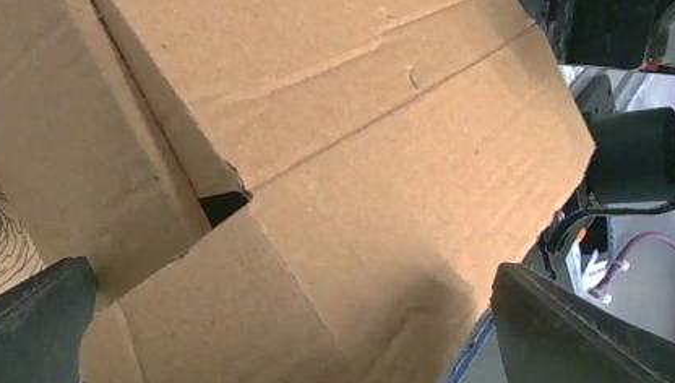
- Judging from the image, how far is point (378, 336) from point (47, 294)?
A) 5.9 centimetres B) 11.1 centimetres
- A
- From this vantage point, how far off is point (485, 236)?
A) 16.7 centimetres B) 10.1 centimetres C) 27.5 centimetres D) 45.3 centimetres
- A
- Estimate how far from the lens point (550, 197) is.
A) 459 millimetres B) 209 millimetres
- B
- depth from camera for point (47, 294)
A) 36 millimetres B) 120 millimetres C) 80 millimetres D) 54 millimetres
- B
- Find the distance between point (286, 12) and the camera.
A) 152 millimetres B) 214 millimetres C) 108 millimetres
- A
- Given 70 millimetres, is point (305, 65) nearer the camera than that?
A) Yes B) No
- B
